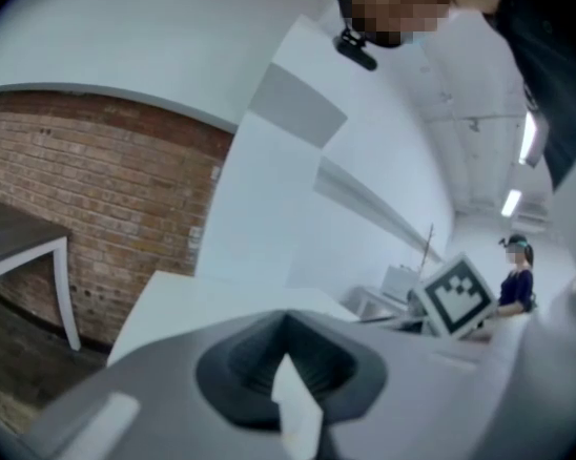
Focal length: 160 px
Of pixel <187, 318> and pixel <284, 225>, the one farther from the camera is pixel <284, 225>.
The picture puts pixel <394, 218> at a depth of 1467 mm.
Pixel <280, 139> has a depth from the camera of 626 mm.
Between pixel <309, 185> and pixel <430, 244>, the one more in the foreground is pixel <309, 185>.
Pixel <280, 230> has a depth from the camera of 691 mm.
